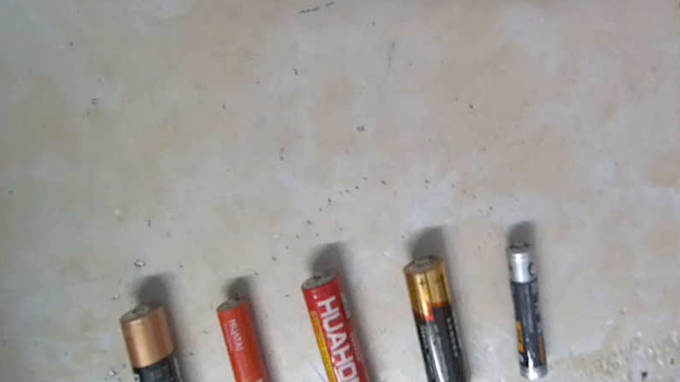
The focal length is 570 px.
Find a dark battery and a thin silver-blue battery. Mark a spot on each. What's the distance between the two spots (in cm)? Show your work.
Dark battery: at (426, 271), depth: about 18.9 cm
Thin silver-blue battery: at (522, 261), depth: about 19.0 cm
Gap in the image plane: about 3.2 cm
Depth gap = 19.0 - 18.9 = 0.1 cm
Total distance = sqrt(gap in the image plane^2 + depth gap^2) = sqrt(3.2^2 + 0.1^2) = 3.2 cm
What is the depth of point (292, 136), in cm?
19.8
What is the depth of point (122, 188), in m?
0.202
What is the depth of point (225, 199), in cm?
20.1
